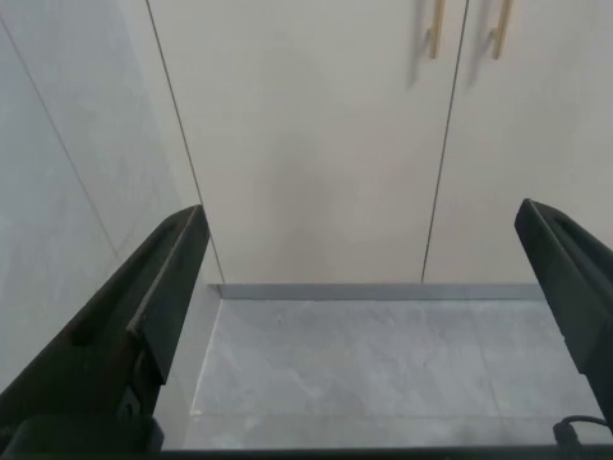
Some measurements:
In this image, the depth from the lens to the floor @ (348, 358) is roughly 0.768 meters.
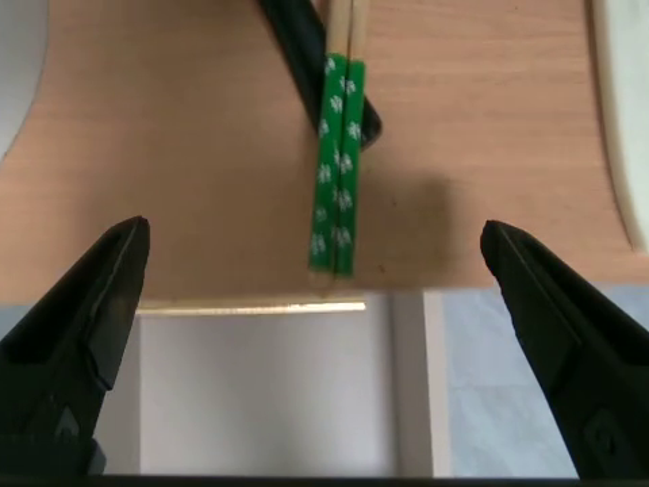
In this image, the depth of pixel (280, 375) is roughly 0.538 meters.
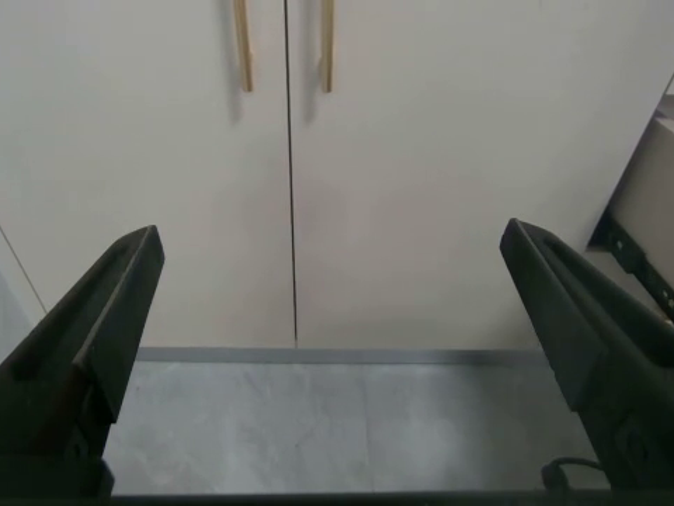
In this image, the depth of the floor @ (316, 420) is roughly 0.725 meters.
